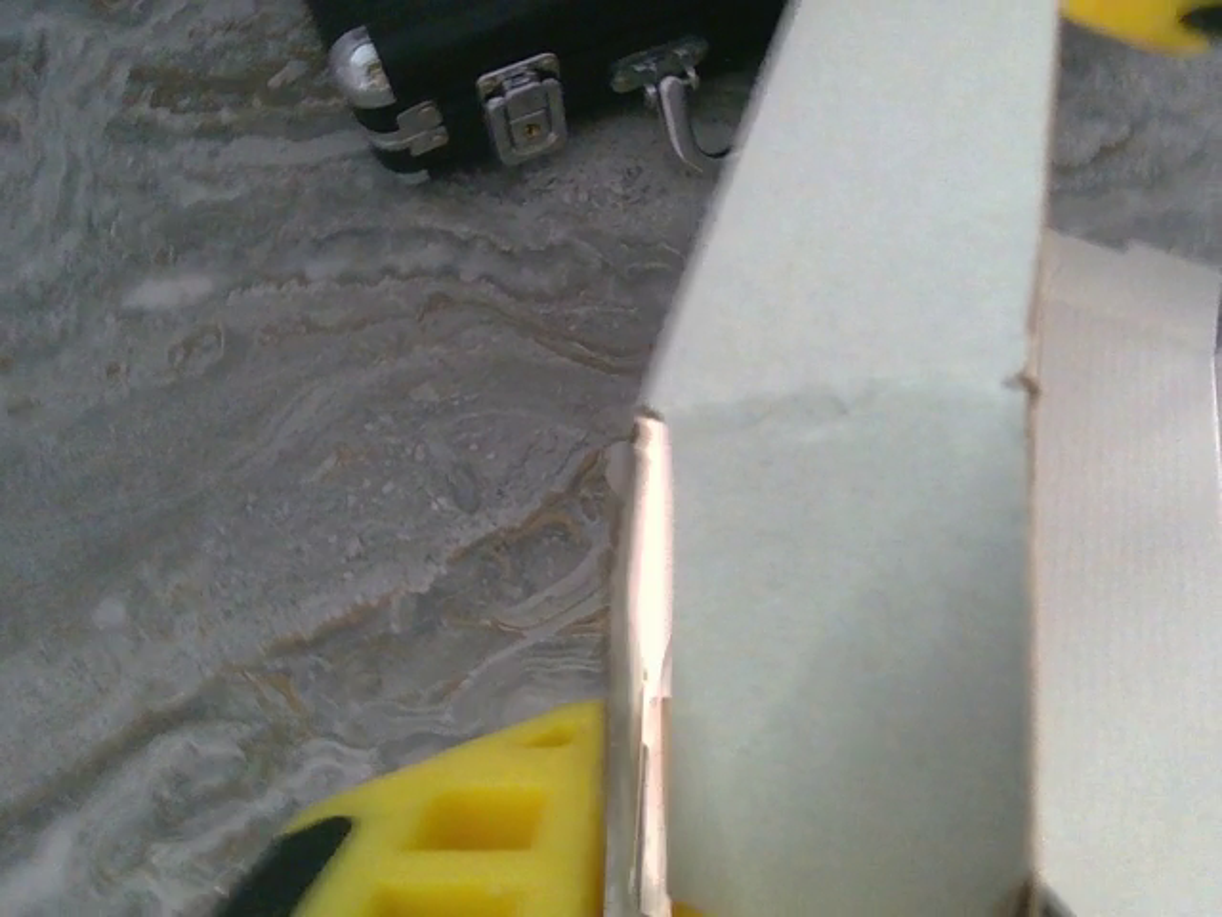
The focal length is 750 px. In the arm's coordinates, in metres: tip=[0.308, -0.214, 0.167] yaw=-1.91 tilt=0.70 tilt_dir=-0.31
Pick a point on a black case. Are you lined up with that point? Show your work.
Black case: at (447, 81)
Spot straight below the gripper: (642, 689)
Gap right in the image ≈ -0.057 m
Gap up in the image ≈ 0.179 m
Image right, in the arm's axes = (cos(yaw), sin(yaw)) = (cos(-1.91), sin(-1.91)) = (-0.333, -0.943)
Image up, in the arm's axes = (-sin(yaw), cos(yaw)) = (0.943, -0.333)
Move = gap right × image right + gap up × image up = -0.057 × (-0.333, -0.943) + 0.179 × (0.943, -0.333) = (0.188, -0.006) m
Target = tip + move = (0.308, -0.214) + (0.188, -0.006) = (0.496, -0.220) m
Distance to move = √(0.188² + (-0.006)²) = 0.188 m
Lined up (within 0.02 m)? 0.188 ≥ 0.02, so no
